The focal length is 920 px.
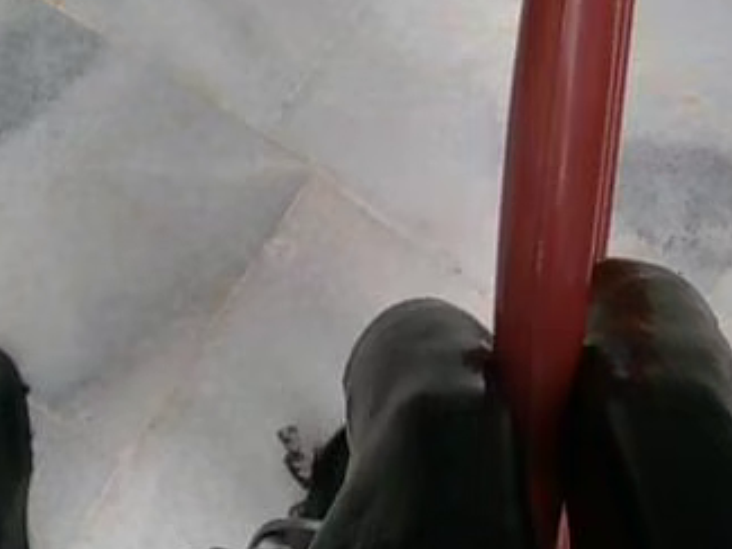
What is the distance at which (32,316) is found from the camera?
24.85 inches

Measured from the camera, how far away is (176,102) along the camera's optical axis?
630mm

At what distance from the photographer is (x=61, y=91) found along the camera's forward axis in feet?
2.081

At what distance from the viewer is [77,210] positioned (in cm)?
63.2

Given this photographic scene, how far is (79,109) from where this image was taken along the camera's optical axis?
0.633 m

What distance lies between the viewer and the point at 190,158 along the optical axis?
628 millimetres

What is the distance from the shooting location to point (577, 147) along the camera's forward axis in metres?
0.079

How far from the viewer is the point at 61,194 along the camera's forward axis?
24.91 inches

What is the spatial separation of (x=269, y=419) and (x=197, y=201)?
0.160 meters

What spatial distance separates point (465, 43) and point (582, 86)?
56.2 centimetres

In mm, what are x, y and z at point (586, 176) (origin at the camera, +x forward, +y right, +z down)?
(79, 20, -9)

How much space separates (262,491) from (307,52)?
12.03 inches

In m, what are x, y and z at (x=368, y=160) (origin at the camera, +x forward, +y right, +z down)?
(0.622, 0.002, -0.079)

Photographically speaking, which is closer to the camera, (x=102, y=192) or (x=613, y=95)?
(x=613, y=95)

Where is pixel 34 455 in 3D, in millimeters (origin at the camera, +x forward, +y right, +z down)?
(624, -230, 126)

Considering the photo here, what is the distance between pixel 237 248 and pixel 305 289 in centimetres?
5.5

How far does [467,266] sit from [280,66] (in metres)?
0.190

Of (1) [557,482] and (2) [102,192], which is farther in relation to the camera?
(2) [102,192]

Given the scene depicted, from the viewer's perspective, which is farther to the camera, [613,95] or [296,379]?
[296,379]

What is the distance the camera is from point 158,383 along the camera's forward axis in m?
0.624

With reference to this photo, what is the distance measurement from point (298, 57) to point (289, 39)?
1.4 cm
